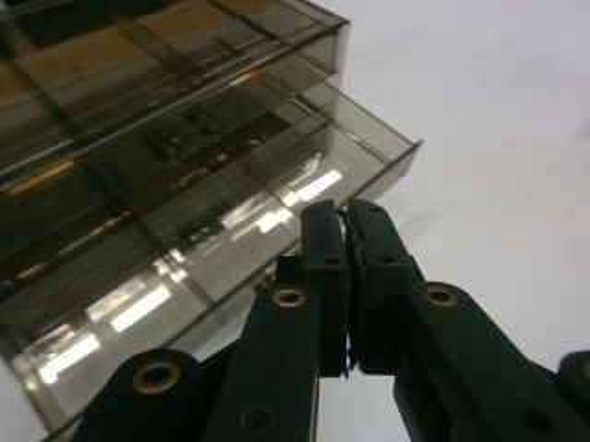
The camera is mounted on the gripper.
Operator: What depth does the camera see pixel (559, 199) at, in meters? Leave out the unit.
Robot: 0.295
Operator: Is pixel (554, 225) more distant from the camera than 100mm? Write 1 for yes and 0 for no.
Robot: 1
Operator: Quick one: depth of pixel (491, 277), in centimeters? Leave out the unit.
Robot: 25.3
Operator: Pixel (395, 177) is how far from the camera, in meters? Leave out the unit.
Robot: 0.247
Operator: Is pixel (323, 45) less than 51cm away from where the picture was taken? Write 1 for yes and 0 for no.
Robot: 1
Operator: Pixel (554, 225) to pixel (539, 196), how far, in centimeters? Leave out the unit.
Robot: 2.8
